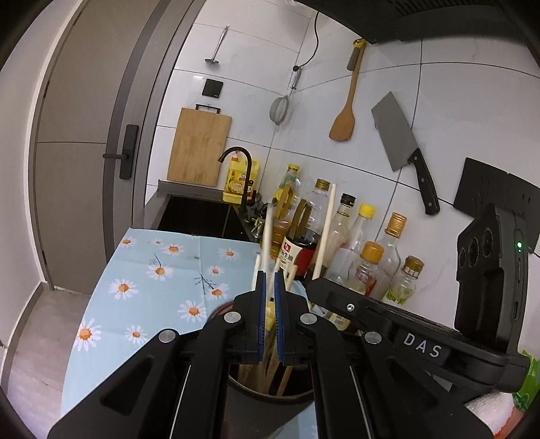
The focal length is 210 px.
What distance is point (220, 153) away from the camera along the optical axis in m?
0.961

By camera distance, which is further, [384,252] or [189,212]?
[189,212]

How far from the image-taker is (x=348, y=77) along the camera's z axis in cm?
50.0

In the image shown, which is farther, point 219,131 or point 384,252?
point 219,131

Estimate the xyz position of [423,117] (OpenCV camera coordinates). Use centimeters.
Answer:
(30.2, -21.6, 29.1)

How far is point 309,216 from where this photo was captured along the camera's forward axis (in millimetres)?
502

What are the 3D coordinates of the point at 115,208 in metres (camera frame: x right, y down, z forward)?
(-0.854, -0.096, 0.903)

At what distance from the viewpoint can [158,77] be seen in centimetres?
71.0

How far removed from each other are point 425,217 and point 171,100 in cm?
107.1

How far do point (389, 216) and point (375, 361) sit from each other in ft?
1.267

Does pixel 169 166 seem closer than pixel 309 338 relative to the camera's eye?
No

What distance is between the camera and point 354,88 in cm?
47.5

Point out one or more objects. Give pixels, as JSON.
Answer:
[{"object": "pale wooden chopstick", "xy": [267, 236]}]

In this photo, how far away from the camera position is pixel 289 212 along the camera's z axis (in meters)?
0.584

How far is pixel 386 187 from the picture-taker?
38.6 centimetres

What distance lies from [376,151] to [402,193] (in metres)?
0.127

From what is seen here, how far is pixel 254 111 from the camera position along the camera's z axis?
0.938m

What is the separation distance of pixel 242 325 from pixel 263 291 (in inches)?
1.03
